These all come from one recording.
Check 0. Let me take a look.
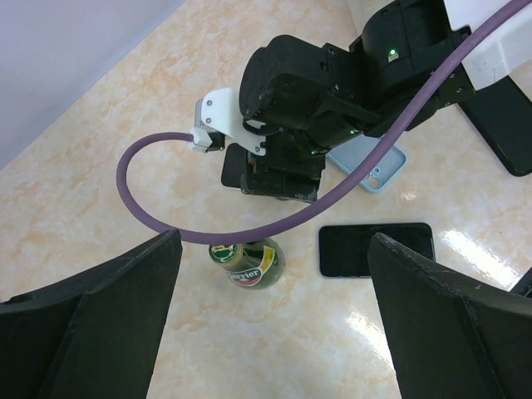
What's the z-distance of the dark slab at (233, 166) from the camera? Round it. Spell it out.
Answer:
forty-five centimetres
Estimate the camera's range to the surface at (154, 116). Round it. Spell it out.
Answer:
fifty-five centimetres
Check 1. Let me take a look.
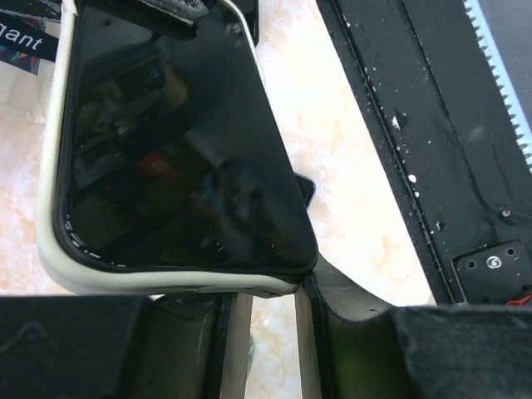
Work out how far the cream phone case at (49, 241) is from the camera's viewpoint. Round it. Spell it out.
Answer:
seven centimetres
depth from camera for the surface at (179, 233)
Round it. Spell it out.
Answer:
eight centimetres
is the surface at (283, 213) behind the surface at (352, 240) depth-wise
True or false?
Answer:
false
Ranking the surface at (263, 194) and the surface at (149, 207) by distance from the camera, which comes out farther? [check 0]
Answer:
the surface at (149, 207)
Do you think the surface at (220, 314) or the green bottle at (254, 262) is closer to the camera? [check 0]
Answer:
the green bottle at (254, 262)
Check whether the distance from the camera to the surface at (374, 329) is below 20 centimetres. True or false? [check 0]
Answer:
false
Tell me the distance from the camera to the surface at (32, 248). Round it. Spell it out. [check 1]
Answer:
forty-four centimetres
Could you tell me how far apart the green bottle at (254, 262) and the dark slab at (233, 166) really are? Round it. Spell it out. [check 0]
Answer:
seventeen centimetres
